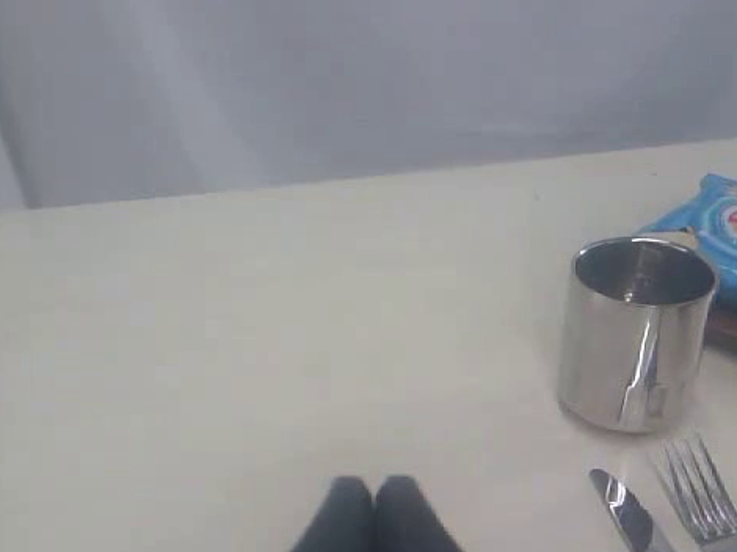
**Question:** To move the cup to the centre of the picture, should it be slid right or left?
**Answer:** left

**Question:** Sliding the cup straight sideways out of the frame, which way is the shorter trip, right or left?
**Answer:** right

